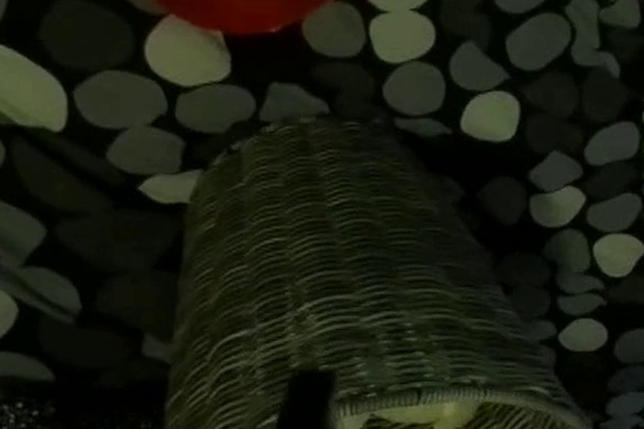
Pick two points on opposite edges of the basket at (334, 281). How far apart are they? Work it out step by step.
Physical size ≈ 23.6 cm
Opposite edges: (176, 324), (549, 364)
Size in pixels = √((549 − 176)² + (364 − 324)²) = 375 px
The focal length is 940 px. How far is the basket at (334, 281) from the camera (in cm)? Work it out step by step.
Distance from the camera = focal length × physical size / size in pixels = 940 × 23.6 / 375 = 59.2 cm
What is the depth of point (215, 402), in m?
0.51
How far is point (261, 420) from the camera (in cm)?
47.9
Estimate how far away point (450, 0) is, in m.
0.58
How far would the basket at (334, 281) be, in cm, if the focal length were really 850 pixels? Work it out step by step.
Distance from the camera = focal length × physical size / size in pixels = 850 × 23.6 / 375 = 53.5 cm
